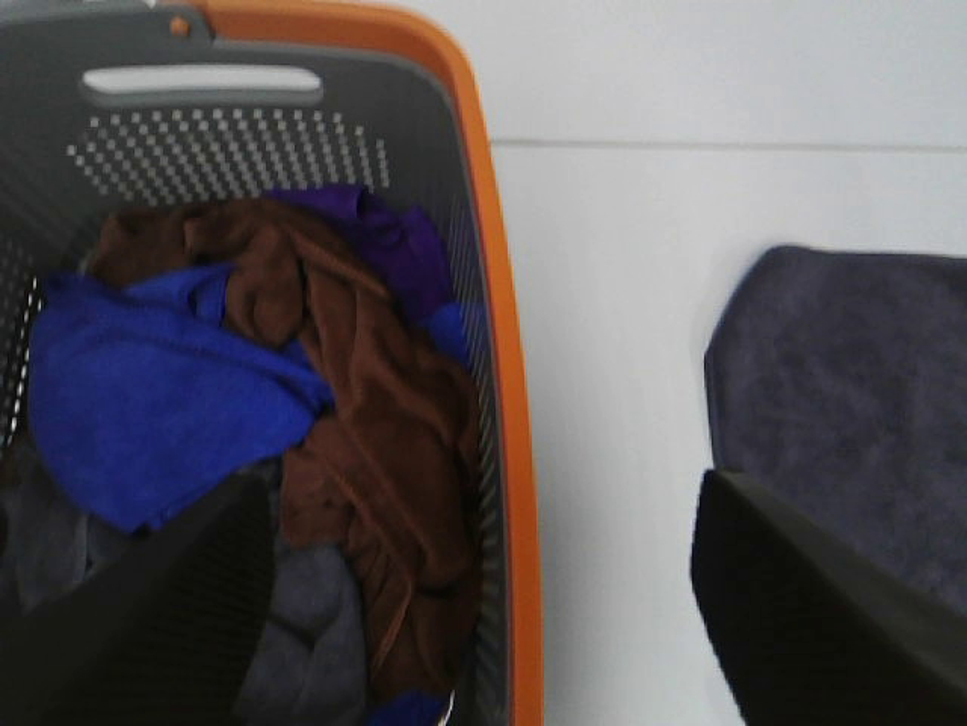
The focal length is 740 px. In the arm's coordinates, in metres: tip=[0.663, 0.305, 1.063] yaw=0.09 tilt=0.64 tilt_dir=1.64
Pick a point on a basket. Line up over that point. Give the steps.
Basket: pixel (500, 378)
Going straight down, the gripper lands at: (459, 537)
Gap right in the picture ≈ 0.013 m
Gap up in the picture ≈ 0.055 m
Picture right, in the arm's axes = (cos(yaw), sin(yaw)) = (cos(0.09), sin(0.09)) = (0.996, 0.090)
Picture up, in the arm's axes = (-sin(yaw), cos(yaw)) = (-0.090, 0.996)
Move = gap right × picture right + gap up × picture up = 0.013 × (0.996, 0.090) + 0.055 × (-0.090, 0.996) = (0.008, 0.056) m
Goal = tip + move = (0.663, 0.305) + (0.008, 0.056) = (0.671, 0.361) m
Distance to move = √(0.008² + 0.056²) = 0.057 m
Lined up before the move (within 0.02 m)? 0.057 ≥ 0.02, so no
